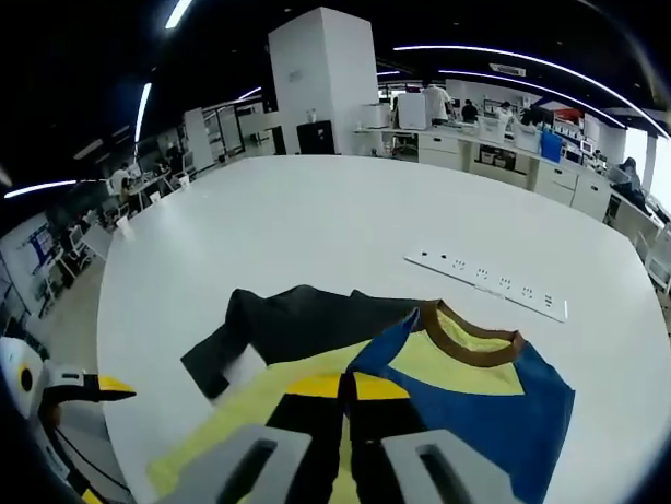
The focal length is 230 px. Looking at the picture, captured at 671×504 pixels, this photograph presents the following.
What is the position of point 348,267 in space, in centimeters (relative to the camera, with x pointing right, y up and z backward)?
(2.0, -2.5, -36.8)

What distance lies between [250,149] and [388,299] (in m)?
6.619

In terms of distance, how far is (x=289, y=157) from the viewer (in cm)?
124.2

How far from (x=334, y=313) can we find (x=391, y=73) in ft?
22.580

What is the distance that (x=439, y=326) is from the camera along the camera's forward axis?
0.790 feet

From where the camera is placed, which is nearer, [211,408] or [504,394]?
[504,394]

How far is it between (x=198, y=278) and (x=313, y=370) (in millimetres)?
310

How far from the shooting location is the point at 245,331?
25.9 centimetres

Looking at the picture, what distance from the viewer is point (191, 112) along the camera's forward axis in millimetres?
4273

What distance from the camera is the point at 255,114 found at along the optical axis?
520.3 cm

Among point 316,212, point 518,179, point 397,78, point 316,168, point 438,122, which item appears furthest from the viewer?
point 397,78

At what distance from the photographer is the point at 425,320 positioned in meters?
0.252

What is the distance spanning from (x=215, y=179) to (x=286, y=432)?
1.387 metres

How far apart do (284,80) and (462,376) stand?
3.291m

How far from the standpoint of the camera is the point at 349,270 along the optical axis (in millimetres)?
361

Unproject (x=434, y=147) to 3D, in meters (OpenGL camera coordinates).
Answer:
(0.896, 0.979, -1.824)

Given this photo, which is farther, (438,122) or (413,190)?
(438,122)

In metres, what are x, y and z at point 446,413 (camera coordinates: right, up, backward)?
(0.103, -0.150, -0.157)

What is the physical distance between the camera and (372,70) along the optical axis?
7.765 ft

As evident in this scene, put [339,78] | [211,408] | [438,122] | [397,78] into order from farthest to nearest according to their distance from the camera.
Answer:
[397,78], [438,122], [339,78], [211,408]

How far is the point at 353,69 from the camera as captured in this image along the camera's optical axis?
2158mm

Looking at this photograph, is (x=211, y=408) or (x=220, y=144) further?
(x=220, y=144)

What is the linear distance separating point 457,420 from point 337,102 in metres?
2.743
